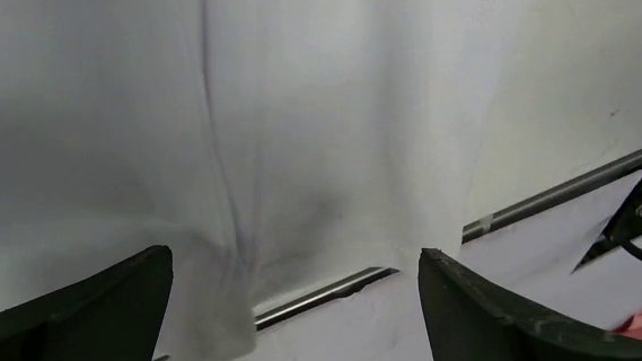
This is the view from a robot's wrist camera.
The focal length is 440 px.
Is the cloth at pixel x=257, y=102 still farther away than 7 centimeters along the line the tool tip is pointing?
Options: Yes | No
No
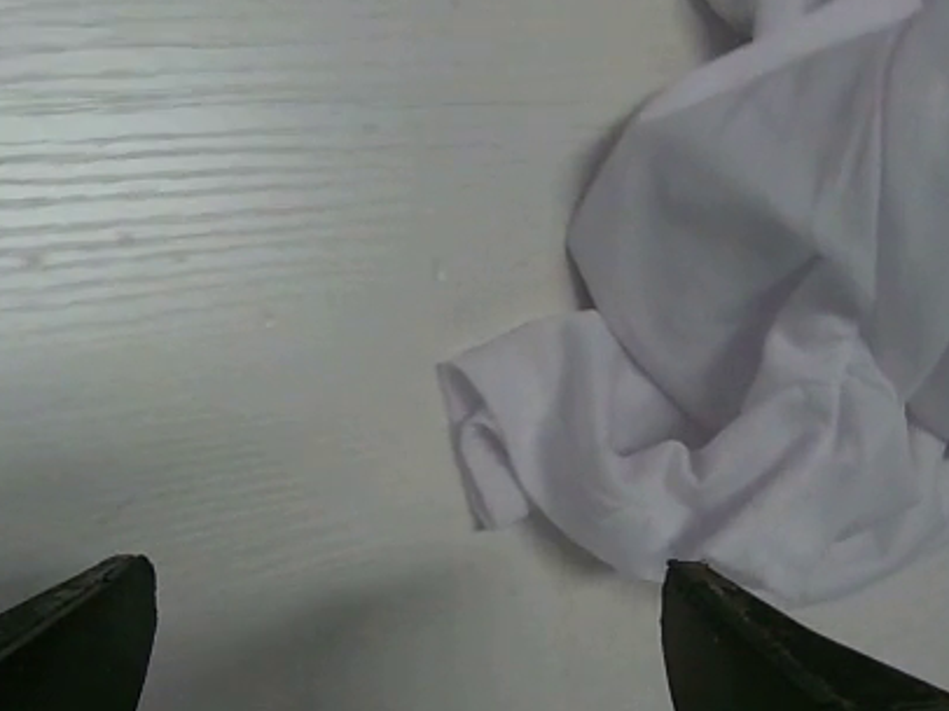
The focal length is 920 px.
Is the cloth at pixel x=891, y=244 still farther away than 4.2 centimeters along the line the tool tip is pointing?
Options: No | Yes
Yes
